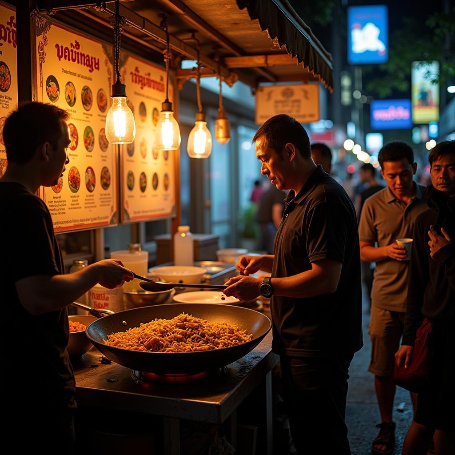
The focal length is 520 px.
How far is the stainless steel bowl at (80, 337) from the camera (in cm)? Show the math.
Opposite edges: (79, 315), (77, 362)
Real span ≈ 26.0 cm
Apparent span = √((79 − 77)² + (362 − 315)²) = 47 px
Distance from the camera = focal length × real span / apparent span = 520 × 26.0 / 47 = 287.7 cm
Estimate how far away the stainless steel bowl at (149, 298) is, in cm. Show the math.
Opposite edges: (123, 300), (174, 293)
Real span ≈ 38.2 cm
Apparent span = √((174 − 123)² + (300 − 293)²) = 51 px
Distance from the camera = focal length × real span / apparent span = 520 × 38.2 / 51 = 389.5 cm
